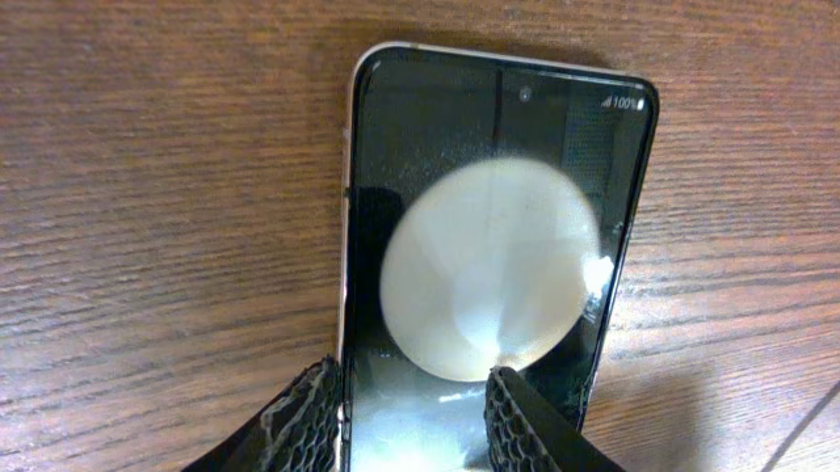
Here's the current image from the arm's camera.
With respect to the gripper, is the phone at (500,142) located on the left or on the right? right
Determine the axial distance between the fingertips and the phone. 0.020m
